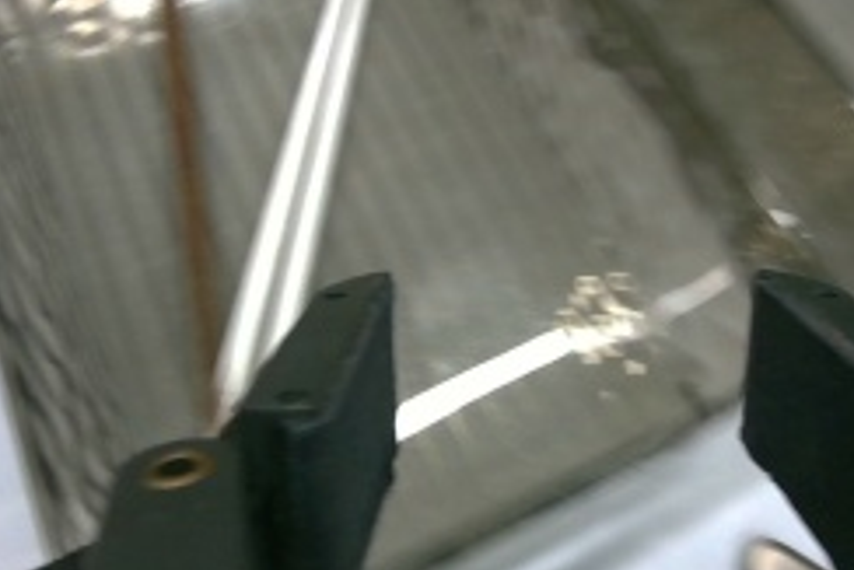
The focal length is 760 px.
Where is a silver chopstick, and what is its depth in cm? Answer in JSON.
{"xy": [316, 152], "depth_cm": 23.8}
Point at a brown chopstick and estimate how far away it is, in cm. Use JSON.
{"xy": [180, 152], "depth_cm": 23.3}
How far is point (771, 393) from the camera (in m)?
0.096
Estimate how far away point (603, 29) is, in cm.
28.3
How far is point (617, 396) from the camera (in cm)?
22.5
